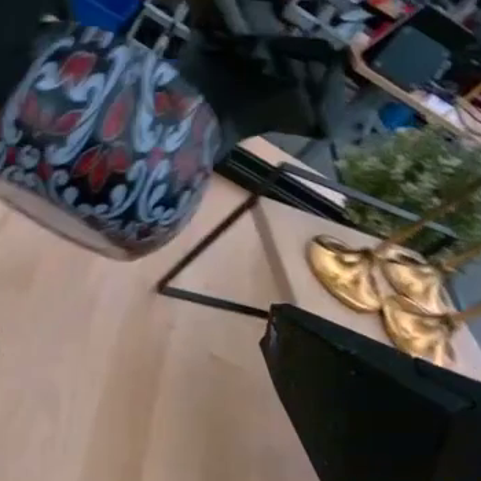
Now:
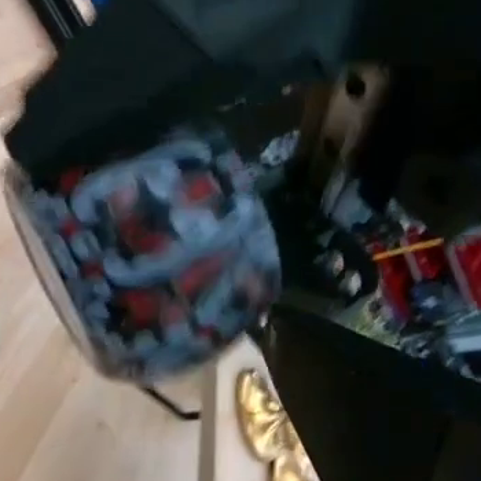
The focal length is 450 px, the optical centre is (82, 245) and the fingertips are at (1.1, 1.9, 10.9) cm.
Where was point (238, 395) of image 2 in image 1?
[312, 264]
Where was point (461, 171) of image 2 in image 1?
out of view
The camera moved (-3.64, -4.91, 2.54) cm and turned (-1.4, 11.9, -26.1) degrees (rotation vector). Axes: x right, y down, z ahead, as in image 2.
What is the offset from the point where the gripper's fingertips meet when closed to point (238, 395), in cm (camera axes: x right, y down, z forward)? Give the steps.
Same point in image 1: (312, 264)
Lens distortion: small
Without the rotation = (312, 264) rotated by (1.4, -11.9, 26.1) degrees = (180, 324)
Shift in y = 324 - 395 = -71 px
Pixels from centre = 324 - 245 = 79 px
Depth = (focal length * move down - pixels from centre * move ahead) / shift = (450 * (-4.91) - 79 * 2.54) / (-71) = (-2209.5 - 200.66) / (-71) = -2410.16 / (-71) = 33.9 cm
Right of the camera = (x - centre x) * depth / focal length = (238 - 82) * 33.9 / 450 = 11.8 cm
Down from the camera = (y - centre y) * depth / focal length = (395 - 245) * 33.9 / 450 = 11.3 cm
Offset = (right, down, depth) - fingertips = (11.8, 11.3, 33.9) - (1.1, 1.9, 10.9) = (10.7, 9.4, 23.0) cm
Between the fingers? no
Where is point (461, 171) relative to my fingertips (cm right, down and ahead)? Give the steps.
Same point in image 1: out of view, so can't triangulate
Depth: about 9.7 cm
Right of the camera = (x - centre x) * depth / focal length = (461 - 82) * 9.7 / 450 = 8.2 cm
Down from the camera = (y - centre y) * depth / focal length = (171 - 245) * 9.7 / 450 = -1.6 cm
Offset = (right, down, depth) - fingertips = (8.2, -1.6, 9.7) - (1.1, 1.9, 10.9) = (7.1, -3.5, -1.2) cm
Between the fingers? no
